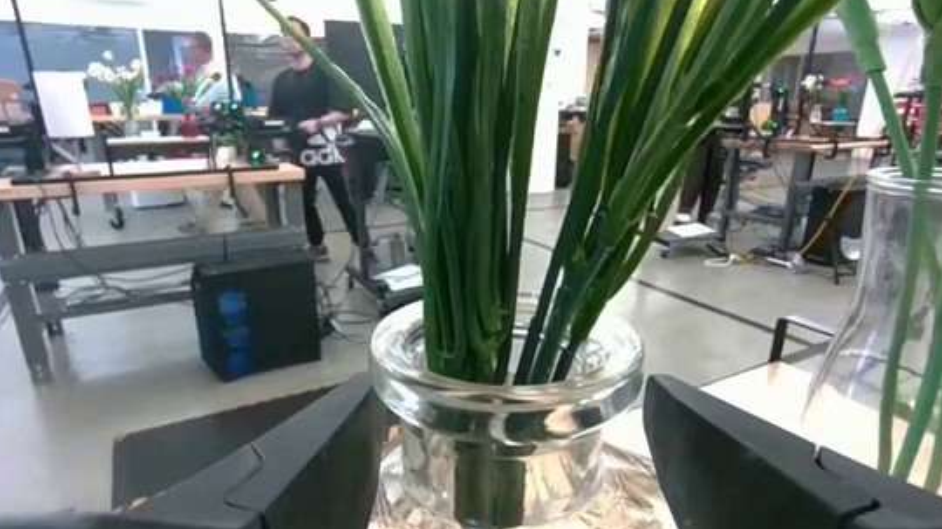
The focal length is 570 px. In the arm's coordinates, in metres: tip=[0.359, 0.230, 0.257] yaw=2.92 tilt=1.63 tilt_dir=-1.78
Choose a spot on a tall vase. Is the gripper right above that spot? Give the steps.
Tall vase: pixel (520, 519)
Where the gripper would land: (517, 398)
Gap right in the image ≈ 0.002 m
Gap up in the image ≈ -0.006 m
Image right, in the arm's axes = (cos(yaw), sin(yaw)) = (cos(2.92), sin(2.92)) = (-0.976, 0.220)
Image up, in the arm's axes = (-sin(yaw), cos(yaw)) = (-0.220, -0.976)
Move = gap right × image right + gap up × image up = 0.002 × (-0.976, 0.220) + (-0.006) × (-0.220, -0.976) = (-0.001, 0.006) m
New position = tip + move = (0.359, 0.230) + (-0.001, 0.006) = (0.358, 0.236) m
Length of the move = √((-0.001)² + 0.006²) = 0.006 m
Lined up (within 0.02 m)? 0.006 < 0.02, so yes
